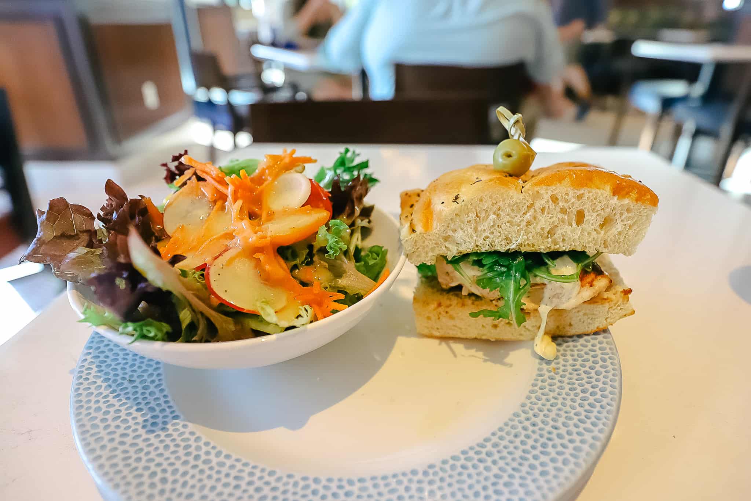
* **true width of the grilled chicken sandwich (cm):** 10.8
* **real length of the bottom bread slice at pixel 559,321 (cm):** 10.4
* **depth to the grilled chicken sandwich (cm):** 24.1
